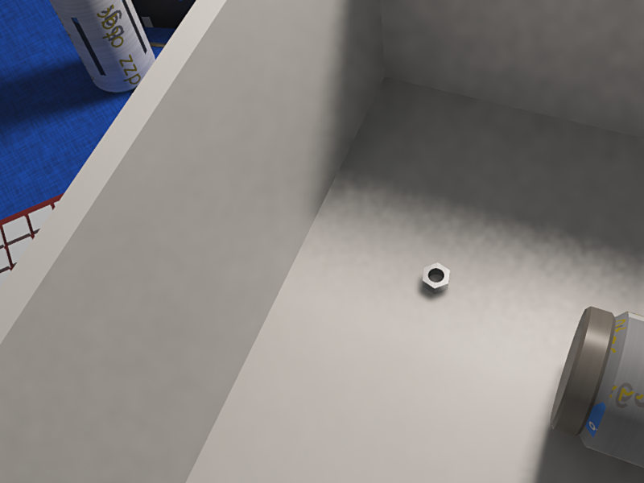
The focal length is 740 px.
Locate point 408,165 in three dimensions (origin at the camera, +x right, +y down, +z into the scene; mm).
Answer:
(61, -54, 524)

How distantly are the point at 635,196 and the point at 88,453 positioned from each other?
1.223ft

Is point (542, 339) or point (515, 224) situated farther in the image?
point (515, 224)

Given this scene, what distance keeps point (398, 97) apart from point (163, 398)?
0.978 ft

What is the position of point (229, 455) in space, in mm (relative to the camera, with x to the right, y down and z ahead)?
(-54, 125, 434)

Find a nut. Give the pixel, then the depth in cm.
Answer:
[439,271], 47.4 cm

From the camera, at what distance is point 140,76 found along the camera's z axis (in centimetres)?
58.5

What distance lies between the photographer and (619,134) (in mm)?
518

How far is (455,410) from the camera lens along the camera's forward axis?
0.432 metres

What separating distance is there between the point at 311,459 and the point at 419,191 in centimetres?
19.5

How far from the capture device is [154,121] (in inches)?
11.29

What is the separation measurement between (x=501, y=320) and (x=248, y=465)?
0.175 meters

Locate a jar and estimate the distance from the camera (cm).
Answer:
(604, 385), 36.3 cm

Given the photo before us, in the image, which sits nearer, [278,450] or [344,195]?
[278,450]

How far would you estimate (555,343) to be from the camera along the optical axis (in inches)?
17.57

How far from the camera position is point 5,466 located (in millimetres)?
262

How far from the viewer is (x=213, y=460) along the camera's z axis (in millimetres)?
433

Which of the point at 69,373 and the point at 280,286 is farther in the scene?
the point at 280,286

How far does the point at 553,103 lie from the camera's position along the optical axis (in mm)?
520
